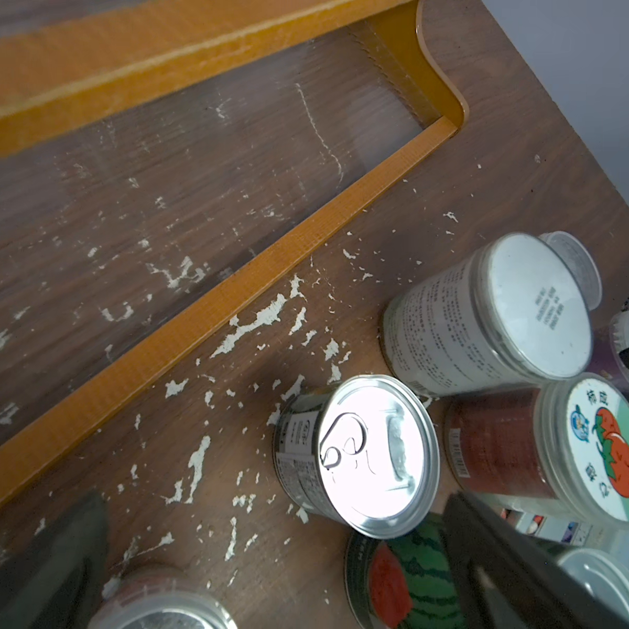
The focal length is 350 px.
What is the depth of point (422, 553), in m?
0.174
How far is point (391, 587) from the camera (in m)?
0.181
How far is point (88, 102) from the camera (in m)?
0.075
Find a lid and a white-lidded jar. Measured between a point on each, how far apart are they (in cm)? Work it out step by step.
Lid: pixel (377, 444), depth: about 18.5 cm
White-lidded jar: pixel (489, 326), depth: about 19.6 cm
Offset in the image plane: about 8.7 cm
Depth offset = 19.6 - 18.5 = 1.1 cm
Distance = sqrt(offset in the image plane^2 + depth offset^2) = sqrt(8.7^2 + 1.1^2) = 8.8 cm
